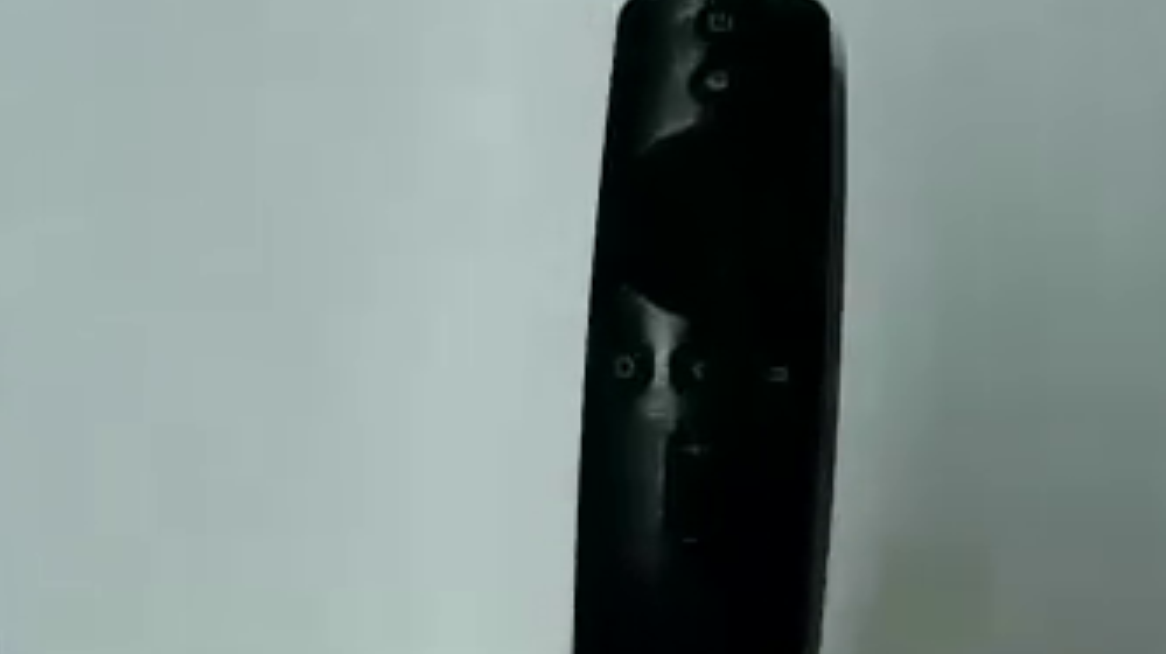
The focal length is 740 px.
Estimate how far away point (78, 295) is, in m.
0.139
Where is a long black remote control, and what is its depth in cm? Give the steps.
Pixel: (712, 347)
Opposite edges: (582, 415), (830, 432)
Size in the image = sqrt((830 - 582)^2 + (432 - 415)^2) = 249 px
Physical size ≈ 3.6 cm
Distance from the camera = focal length * physical size / size in the image = 740 * 3.6 / 249 = 10.7 cm
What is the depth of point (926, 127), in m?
0.124
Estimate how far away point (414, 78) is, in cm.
13.3
